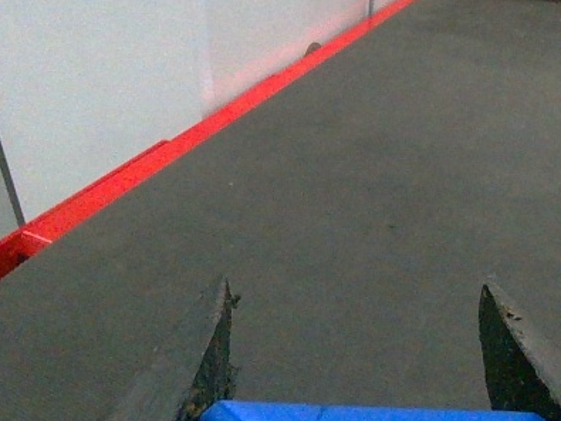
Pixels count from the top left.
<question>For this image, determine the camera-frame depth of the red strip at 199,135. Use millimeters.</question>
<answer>about 725 mm</answer>
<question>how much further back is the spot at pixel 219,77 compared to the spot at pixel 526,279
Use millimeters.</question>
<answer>about 331 mm</answer>
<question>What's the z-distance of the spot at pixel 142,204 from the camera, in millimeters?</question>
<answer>about 588 mm</answer>
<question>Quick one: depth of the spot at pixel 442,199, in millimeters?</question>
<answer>about 576 mm</answer>
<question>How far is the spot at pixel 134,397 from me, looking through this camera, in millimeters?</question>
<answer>about 74 mm</answer>
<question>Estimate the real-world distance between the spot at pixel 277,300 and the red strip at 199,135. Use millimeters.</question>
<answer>about 328 mm</answer>
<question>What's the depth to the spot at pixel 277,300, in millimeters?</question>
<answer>about 461 mm</answer>
